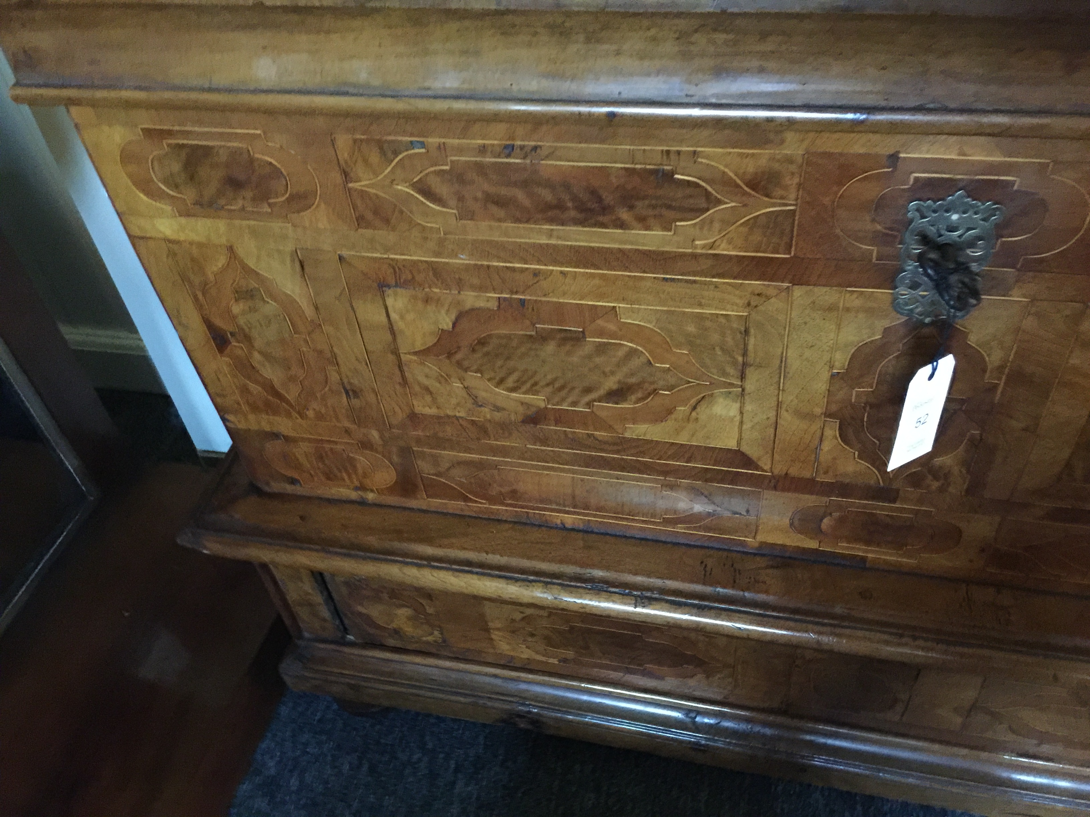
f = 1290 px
[request] What is the depth value of the surface at (99, 53)? I need it in cm.
[reply] 83.6 cm
[request] What's the camera depth reading for the auction tag @ (921, 412)? I need it in cm.
[reply] 85.9 cm
[request] please estimate depth for the surface at (1084, 468)
I need it in cm.
[reply] 88.4 cm
[request] I need the actual distance from the auction tag @ (921, 412) to the surface at (365, 139), not the on-screen one. I need it in cm.
[reply] 40.8 cm
